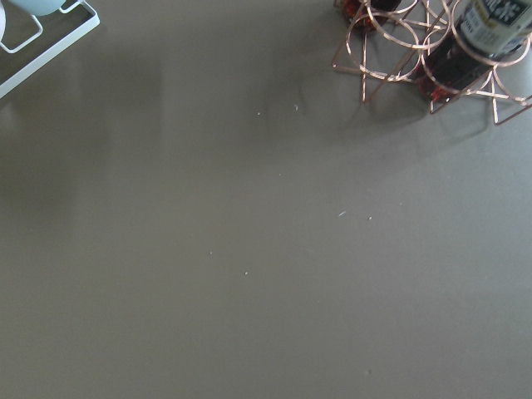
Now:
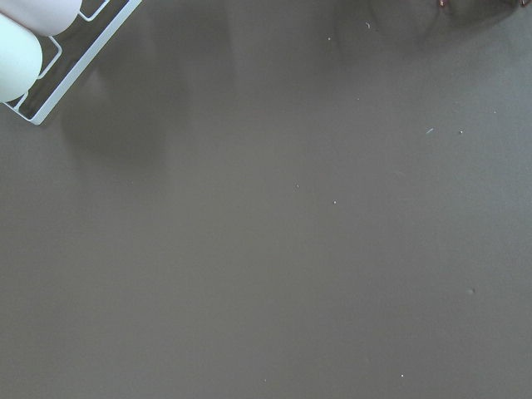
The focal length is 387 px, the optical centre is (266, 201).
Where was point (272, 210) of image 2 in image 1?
[180, 276]
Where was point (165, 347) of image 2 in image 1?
out of view
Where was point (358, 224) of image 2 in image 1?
[266, 299]
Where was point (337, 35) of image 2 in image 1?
[267, 111]
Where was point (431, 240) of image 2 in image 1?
[333, 321]
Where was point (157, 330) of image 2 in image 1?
out of view
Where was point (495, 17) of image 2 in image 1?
[408, 119]
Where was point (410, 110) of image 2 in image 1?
[326, 192]
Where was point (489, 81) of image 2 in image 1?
[397, 175]
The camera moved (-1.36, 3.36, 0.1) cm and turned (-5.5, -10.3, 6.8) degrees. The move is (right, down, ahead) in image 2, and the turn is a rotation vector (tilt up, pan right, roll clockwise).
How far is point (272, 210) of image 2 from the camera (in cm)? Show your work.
In image 1: (180, 276)
Lens distortion: small
Corrected for the turn = (180, 276) rotated by (5.5, 10.3, -6.8) degrees = (258, 242)
Parallax in y = 242 - 210 = 32 px
Pixels from centre = 242 - 201 = 41 px
Depth = (focal length * move down - pixels from centre * move ahead) / parallax = (387 * 3.36 - 41 * 0.1) / 32 = (1300.32 - 4.1) / 32 = 1296.22 / 32 = 40.5 cm
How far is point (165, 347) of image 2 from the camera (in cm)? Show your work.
In image 1: out of view, so can't triangulate
Estimated depth: about 38.7 cm
